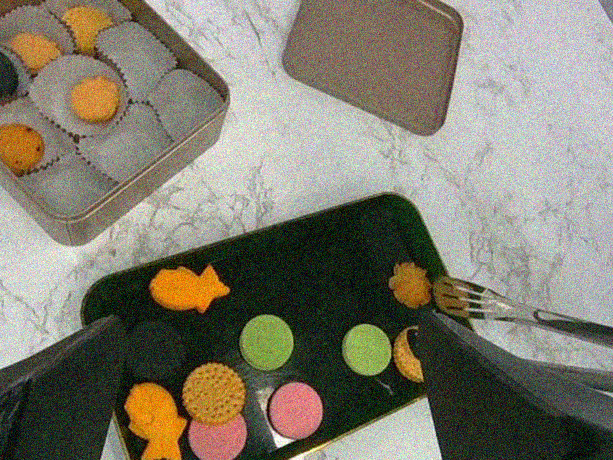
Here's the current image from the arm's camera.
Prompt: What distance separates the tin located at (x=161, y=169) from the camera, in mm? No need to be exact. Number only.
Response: 418

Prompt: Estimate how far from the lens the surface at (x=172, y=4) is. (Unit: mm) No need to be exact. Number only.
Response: 522

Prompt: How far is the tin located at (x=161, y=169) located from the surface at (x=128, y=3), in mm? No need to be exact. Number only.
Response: 163

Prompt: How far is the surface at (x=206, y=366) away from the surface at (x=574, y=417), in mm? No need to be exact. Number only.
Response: 347

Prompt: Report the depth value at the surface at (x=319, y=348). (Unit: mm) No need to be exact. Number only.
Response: 437

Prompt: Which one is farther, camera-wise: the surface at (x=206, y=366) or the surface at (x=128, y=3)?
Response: surface at (x=128, y=3)

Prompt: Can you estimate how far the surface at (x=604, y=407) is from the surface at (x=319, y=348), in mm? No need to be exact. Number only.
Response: 366

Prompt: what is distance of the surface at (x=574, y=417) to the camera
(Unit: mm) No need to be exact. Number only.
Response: 75

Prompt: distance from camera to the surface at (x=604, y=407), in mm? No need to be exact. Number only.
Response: 81

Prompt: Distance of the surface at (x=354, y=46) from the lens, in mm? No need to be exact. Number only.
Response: 577

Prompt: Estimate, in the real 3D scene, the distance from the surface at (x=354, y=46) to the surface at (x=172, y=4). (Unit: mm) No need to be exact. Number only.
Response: 196

